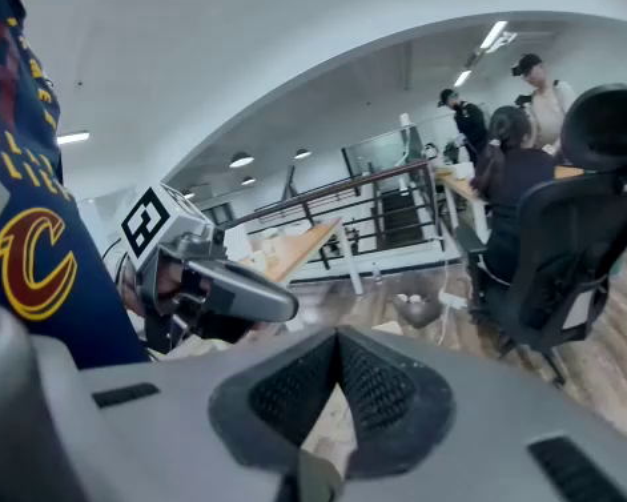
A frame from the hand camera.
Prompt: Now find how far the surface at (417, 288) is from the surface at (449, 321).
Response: 0.42 m.

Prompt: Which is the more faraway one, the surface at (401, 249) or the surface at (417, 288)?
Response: The surface at (401, 249).

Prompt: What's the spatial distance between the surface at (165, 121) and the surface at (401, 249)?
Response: 4.64 m.

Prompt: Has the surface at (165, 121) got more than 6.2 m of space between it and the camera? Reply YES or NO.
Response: NO.

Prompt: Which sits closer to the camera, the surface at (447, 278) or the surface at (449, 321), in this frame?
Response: The surface at (449, 321).

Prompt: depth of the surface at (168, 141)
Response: 3.23 m.

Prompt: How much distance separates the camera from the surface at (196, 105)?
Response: 2.45 m.

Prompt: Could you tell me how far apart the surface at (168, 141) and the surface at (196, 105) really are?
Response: 1.32 m.

